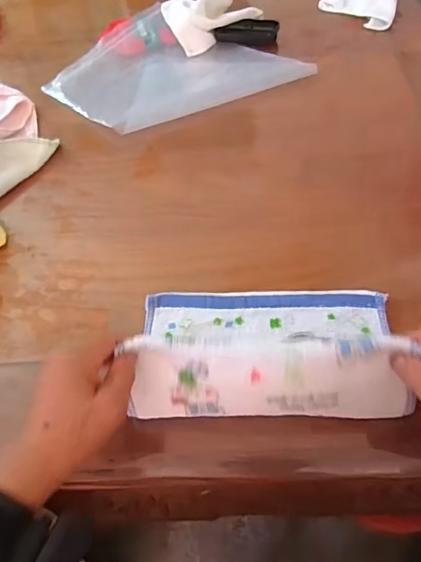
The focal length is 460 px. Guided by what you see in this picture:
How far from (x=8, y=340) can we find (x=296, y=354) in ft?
1.043

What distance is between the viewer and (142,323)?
50.9 centimetres

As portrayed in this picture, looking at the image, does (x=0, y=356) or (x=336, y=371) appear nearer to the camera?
(x=336, y=371)

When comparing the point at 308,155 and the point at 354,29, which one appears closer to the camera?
the point at 308,155

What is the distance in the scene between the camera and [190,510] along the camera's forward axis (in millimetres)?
584

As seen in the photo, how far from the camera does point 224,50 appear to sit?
2.472 feet

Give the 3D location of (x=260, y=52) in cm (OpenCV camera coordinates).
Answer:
(8.4, -38.7, 73.5)

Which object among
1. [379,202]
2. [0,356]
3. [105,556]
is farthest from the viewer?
[105,556]

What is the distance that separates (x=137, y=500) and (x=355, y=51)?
0.735 m

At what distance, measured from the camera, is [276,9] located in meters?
0.799

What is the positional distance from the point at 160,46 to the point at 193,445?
2.100 ft

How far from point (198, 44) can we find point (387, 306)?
0.535 meters

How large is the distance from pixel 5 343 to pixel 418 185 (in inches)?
20.83

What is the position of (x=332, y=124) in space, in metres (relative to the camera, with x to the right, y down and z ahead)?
(0.176, -0.228, 0.643)

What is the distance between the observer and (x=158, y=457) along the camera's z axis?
1.747 ft

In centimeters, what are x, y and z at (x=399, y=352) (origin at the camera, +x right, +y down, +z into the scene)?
(15.4, 5.5, 38.8)

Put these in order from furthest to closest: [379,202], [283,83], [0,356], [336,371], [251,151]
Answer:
[283,83]
[251,151]
[379,202]
[0,356]
[336,371]

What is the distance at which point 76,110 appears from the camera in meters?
0.694

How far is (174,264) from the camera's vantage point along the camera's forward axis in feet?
1.831

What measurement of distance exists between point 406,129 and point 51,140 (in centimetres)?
50.6

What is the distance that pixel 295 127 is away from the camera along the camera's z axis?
0.645 meters

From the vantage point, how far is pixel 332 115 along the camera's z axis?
2.138ft

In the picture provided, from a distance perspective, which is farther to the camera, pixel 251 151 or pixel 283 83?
pixel 283 83
